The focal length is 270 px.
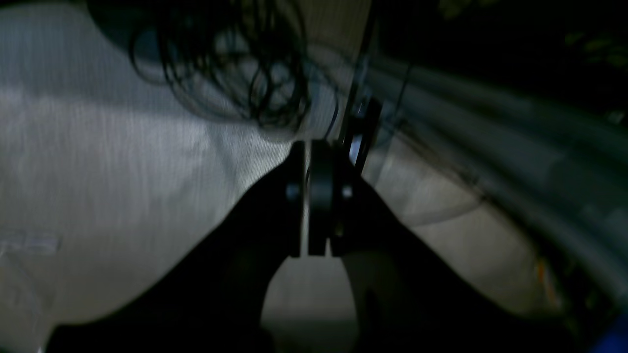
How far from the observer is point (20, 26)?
56.6 centimetres

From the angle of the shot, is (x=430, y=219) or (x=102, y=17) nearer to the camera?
(x=102, y=17)

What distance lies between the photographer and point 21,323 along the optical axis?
0.988 metres

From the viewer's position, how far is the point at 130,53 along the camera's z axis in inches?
23.30

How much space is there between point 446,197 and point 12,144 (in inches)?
46.82

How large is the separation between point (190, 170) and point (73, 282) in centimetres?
63.7

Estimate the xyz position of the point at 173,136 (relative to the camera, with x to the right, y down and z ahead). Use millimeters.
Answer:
(-371, -109, 680)

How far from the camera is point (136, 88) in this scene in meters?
0.627

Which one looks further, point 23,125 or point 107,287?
point 107,287

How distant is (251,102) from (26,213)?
777 millimetres

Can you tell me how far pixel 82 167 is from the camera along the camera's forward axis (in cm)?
71.5

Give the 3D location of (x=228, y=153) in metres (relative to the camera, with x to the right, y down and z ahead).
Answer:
(-0.237, -0.069, 0.702)

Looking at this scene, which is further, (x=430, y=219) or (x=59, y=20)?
(x=430, y=219)

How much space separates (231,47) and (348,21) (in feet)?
0.860

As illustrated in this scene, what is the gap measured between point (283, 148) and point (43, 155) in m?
0.642

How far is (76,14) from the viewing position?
21.91 inches

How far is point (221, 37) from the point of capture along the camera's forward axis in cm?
57.7

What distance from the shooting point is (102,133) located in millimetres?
674

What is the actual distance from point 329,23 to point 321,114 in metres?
0.196

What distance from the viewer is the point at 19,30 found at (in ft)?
1.870

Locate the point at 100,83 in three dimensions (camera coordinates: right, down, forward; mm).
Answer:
(-515, -227, 621)
